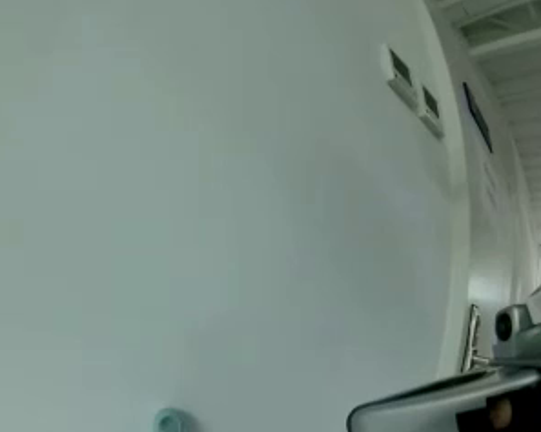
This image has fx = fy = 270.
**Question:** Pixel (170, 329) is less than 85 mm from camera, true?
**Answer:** No.

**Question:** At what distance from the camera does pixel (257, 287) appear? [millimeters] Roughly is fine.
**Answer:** It's 220 mm away.

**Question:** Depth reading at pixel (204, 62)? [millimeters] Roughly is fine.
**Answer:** Maybe 234 mm.

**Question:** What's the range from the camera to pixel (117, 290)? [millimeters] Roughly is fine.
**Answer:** It's about 151 mm away.

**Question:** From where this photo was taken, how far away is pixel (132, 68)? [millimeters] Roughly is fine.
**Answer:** 191 mm from the camera.

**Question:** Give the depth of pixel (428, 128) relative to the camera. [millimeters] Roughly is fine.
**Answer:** The depth is 547 mm.

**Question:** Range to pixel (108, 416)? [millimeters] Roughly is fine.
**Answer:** 124 mm, roughly.

